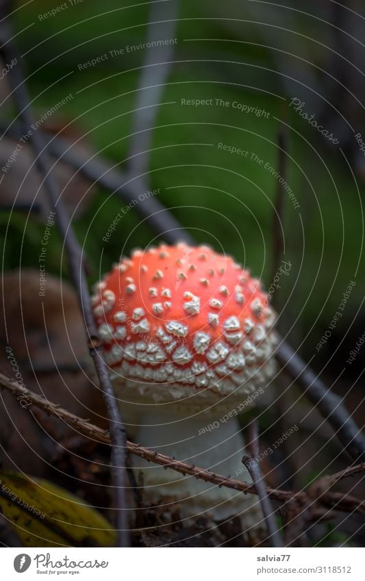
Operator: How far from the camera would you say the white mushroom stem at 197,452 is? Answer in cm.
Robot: Around 25.2 cm.
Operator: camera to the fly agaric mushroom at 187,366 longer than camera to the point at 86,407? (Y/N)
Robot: N
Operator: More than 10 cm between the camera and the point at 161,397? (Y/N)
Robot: Y
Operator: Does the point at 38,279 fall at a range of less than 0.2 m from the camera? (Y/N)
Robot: N
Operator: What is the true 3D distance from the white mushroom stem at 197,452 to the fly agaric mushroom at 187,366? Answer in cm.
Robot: Best guess: 3.8 cm.
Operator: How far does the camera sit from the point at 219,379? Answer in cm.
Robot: Its depth is about 23.2 cm.
